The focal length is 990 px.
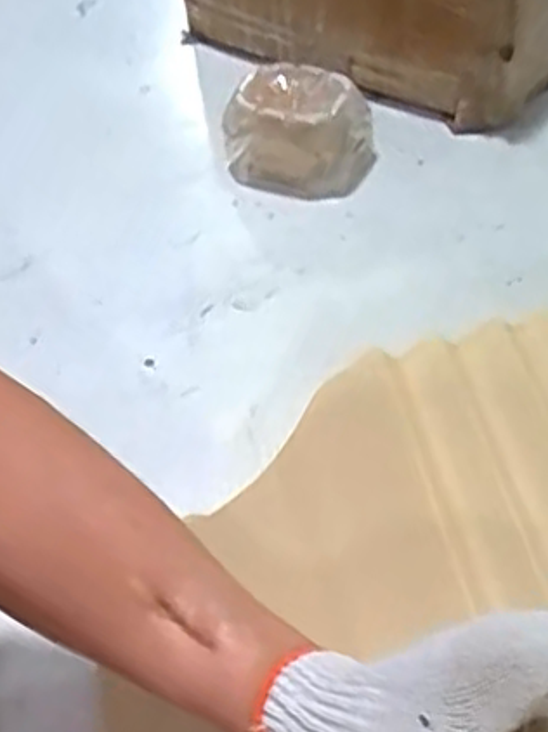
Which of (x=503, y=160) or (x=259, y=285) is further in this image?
(x=503, y=160)

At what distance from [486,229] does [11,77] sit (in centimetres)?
47.8

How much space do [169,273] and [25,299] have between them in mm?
115

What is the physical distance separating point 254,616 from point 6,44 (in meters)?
0.757

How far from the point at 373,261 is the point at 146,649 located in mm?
376

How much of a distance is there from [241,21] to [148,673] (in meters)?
0.637

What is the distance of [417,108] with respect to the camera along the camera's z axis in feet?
2.511

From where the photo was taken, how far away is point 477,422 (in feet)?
1.328

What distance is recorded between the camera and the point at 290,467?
44.6 cm

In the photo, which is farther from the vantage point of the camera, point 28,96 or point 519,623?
point 28,96

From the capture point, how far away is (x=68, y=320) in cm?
67.2

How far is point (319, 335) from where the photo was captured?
1.988ft

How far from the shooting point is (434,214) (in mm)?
690

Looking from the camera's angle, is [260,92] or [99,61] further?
[99,61]

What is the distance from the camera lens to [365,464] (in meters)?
0.419

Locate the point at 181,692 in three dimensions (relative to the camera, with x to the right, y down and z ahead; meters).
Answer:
(-0.031, 0.110, 0.329)

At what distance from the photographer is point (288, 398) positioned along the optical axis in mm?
579

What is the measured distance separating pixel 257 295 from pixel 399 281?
3.62 inches

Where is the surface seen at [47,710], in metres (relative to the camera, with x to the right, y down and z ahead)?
(-0.106, 0.162, 0.460)

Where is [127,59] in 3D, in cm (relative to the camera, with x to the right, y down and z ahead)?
(-12.8, -26.7, 89.6)

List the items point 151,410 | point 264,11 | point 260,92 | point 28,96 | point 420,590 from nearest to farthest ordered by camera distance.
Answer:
point 420,590 → point 151,410 → point 260,92 → point 264,11 → point 28,96

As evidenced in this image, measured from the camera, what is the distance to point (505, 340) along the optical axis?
43.4 cm

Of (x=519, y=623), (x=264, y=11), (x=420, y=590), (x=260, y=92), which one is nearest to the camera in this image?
(x=519, y=623)
